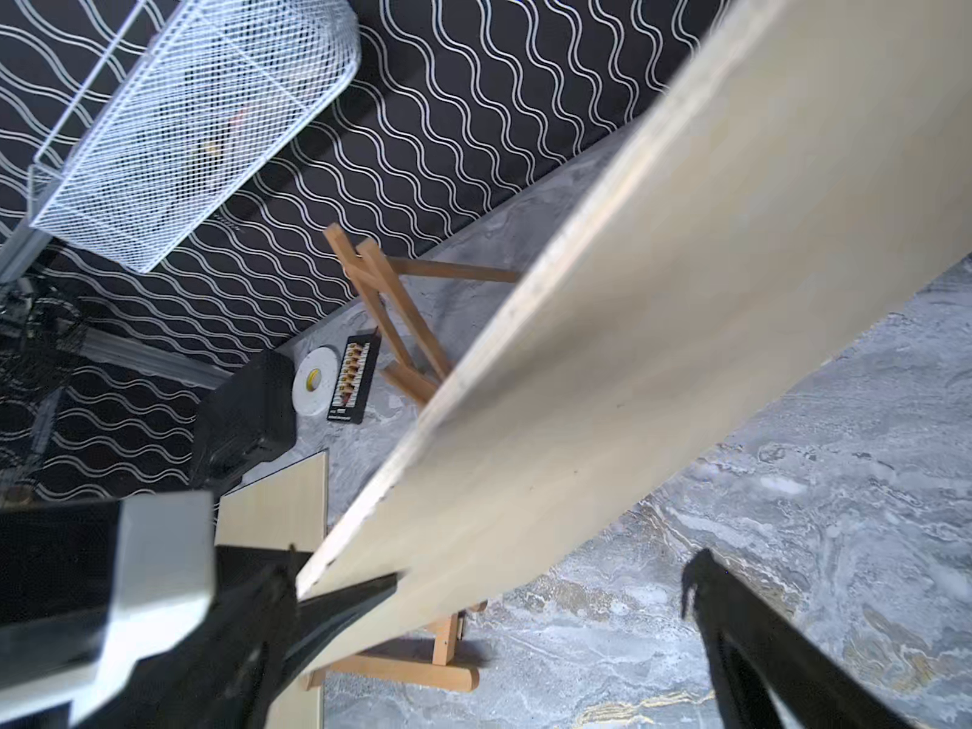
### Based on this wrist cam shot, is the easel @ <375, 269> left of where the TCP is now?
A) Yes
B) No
A

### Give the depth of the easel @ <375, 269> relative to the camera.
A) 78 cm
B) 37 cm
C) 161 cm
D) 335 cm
B

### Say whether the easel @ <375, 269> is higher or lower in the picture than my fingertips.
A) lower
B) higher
B

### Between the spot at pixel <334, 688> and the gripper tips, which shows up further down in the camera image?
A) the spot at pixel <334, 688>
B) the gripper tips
A

